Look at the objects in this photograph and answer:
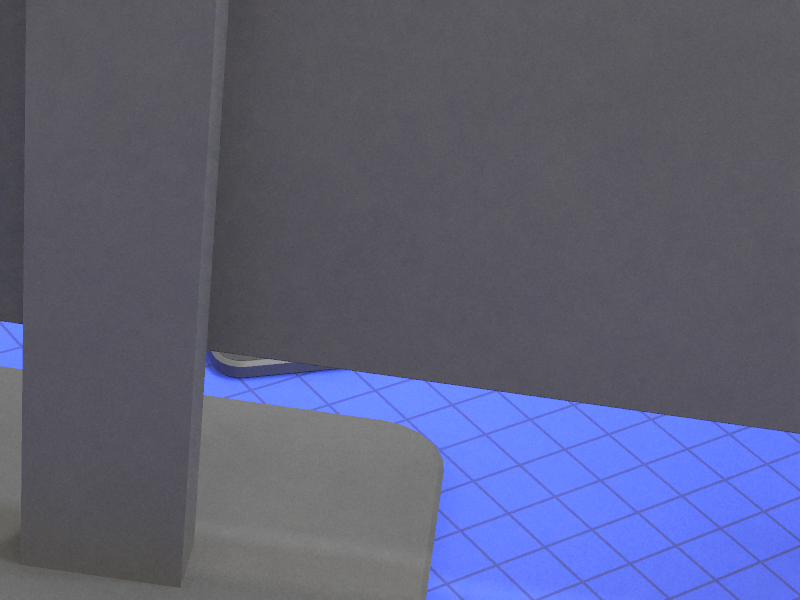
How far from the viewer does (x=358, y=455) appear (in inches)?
31.82

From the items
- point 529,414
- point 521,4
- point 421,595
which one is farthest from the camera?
point 529,414

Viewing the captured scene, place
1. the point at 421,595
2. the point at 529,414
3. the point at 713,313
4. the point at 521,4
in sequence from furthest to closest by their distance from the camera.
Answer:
the point at 529,414 > the point at 421,595 > the point at 713,313 > the point at 521,4

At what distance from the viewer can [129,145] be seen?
64.7 centimetres

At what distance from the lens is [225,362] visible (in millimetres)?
856

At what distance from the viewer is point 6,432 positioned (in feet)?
2.619

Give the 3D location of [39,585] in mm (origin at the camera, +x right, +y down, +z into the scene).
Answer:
(-121, 96, 728)

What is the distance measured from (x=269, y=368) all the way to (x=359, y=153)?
8.13 inches

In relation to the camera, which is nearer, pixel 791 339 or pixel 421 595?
pixel 791 339

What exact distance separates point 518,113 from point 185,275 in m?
0.114

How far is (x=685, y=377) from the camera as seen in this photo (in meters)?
0.701

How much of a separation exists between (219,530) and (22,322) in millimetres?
106

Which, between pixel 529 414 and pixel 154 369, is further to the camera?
pixel 529 414

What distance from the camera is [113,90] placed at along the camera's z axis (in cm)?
63.8

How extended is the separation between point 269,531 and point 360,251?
128mm

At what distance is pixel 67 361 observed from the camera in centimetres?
69.0

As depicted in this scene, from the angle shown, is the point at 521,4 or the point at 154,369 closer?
the point at 521,4

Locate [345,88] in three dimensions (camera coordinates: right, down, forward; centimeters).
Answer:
(-1.7, -6.4, 65.9)

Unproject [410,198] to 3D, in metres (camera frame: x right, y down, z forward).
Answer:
(0.003, -0.032, 0.677)

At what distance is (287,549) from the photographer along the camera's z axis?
758mm

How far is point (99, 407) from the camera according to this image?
698 millimetres

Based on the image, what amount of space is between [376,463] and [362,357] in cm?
10.4

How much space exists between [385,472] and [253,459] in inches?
1.92
